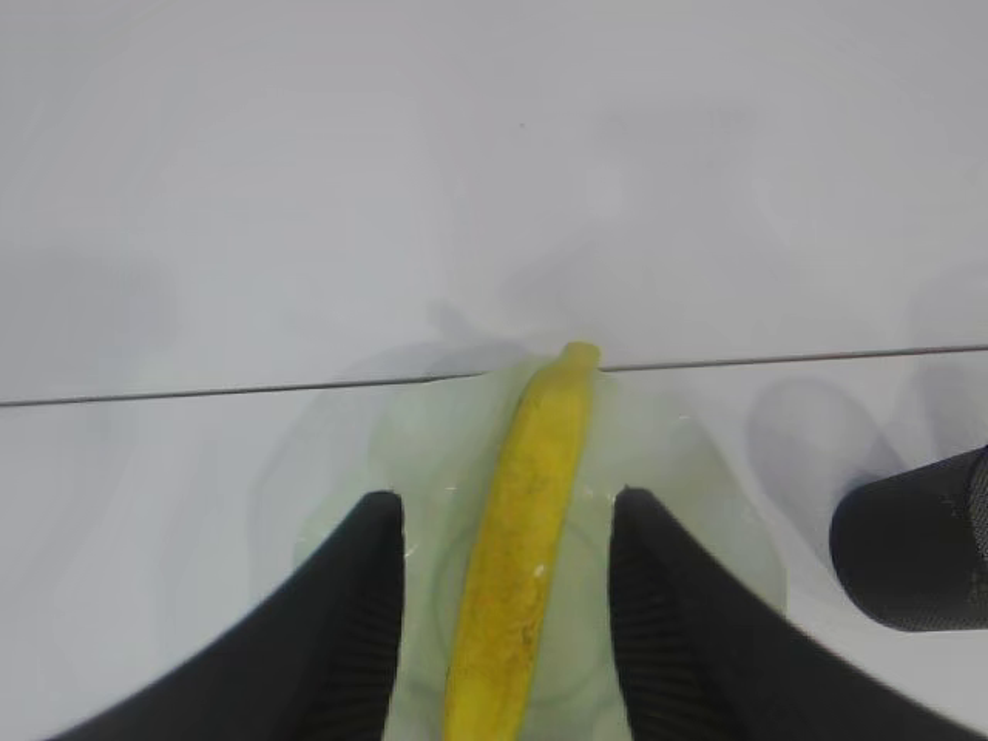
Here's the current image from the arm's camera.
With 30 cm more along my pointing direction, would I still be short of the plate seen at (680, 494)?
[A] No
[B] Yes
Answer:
A
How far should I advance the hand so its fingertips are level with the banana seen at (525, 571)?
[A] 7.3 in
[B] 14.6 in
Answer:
A
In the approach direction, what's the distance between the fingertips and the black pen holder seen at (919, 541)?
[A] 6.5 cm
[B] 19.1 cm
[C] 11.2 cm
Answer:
B
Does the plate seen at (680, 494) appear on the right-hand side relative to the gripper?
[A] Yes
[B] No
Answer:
A
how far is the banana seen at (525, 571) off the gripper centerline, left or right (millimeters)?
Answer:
10 mm to the right
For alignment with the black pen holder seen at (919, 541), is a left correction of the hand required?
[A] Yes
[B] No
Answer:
B
